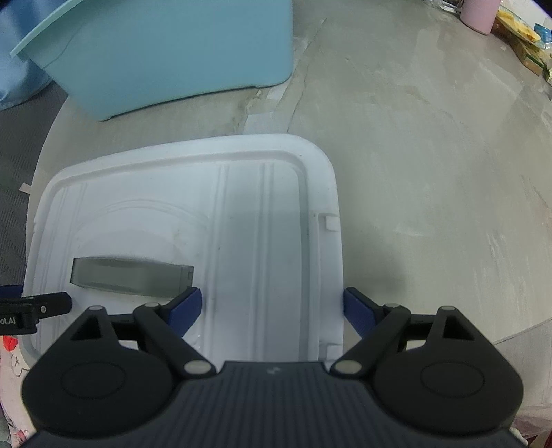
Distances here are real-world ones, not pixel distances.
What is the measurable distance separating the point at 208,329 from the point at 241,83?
0.225 m

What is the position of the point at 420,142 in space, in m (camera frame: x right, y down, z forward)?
(0.133, -0.080, 0.197)

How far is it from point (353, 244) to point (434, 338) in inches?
4.43

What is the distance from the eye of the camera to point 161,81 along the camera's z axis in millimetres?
213

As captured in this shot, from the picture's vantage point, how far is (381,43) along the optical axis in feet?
0.861

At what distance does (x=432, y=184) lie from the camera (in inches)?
7.18

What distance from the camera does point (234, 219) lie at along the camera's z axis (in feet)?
0.566

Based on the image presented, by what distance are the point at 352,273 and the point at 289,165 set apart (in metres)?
0.088

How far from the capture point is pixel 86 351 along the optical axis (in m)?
0.051

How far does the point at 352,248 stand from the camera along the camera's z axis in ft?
0.565

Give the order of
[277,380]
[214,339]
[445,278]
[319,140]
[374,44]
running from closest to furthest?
[277,380] < [214,339] < [445,278] < [319,140] < [374,44]

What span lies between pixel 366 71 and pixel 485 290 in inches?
9.98

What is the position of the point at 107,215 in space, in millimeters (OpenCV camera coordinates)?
(-137, -12, 177)

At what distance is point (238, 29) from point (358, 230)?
19.2 cm

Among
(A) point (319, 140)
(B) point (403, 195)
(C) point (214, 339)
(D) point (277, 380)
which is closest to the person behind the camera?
(D) point (277, 380)

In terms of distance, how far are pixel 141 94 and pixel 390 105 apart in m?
0.263

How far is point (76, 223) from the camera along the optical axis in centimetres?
18.9

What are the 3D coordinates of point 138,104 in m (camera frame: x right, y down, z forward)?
(-0.157, -0.146, 0.240)

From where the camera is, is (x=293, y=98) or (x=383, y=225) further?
(x=293, y=98)

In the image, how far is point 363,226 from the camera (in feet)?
0.581

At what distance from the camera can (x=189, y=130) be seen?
0.739 feet

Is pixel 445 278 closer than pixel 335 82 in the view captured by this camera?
Yes

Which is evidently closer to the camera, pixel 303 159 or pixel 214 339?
pixel 214 339
